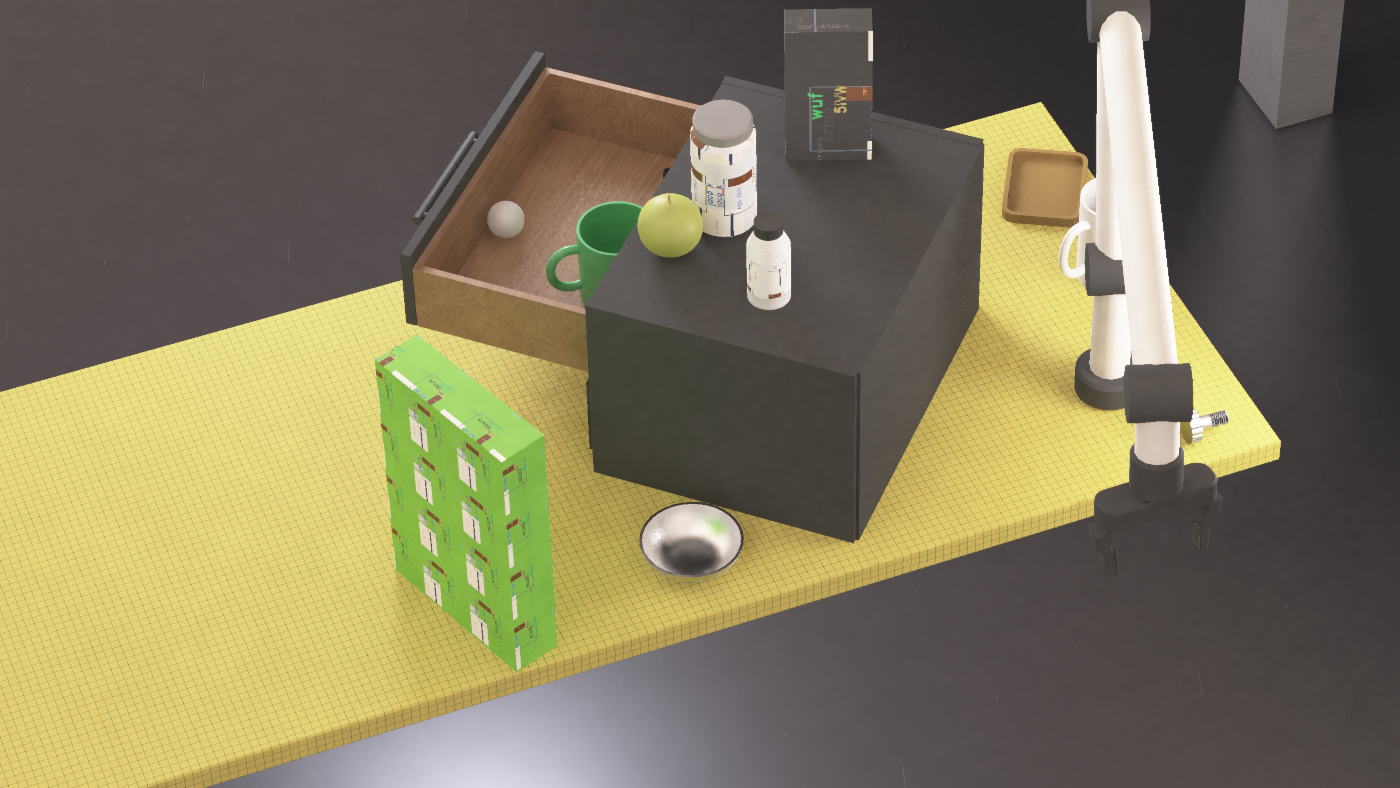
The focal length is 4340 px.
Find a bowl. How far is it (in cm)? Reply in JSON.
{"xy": [691, 541], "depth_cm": 446.4}
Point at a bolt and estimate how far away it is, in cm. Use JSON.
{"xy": [1202, 424], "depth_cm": 454.4}
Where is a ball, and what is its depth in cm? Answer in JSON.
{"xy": [505, 219], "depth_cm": 459.0}
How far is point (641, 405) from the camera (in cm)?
444.6
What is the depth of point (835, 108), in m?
4.481
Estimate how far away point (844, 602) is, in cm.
540.6
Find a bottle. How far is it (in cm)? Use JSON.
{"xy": [768, 262], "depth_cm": 432.4}
